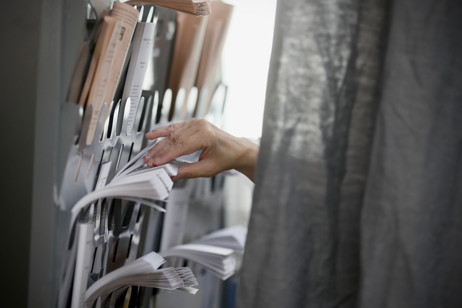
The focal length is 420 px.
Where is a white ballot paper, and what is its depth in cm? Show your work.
Pixel: (137, 67)
Edges: (126, 133), (146, 23)
Size in the image = √((146 − 126)² + (133 − 23)²) = 112 px
Real size ≈ 17.5 cm
Depth = focal length × real size ÷ size in the image = 420 × 17.5 ÷ 112 = 65.6 cm
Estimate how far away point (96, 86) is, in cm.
57.2
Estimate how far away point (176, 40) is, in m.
0.826
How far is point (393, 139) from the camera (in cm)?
46.1
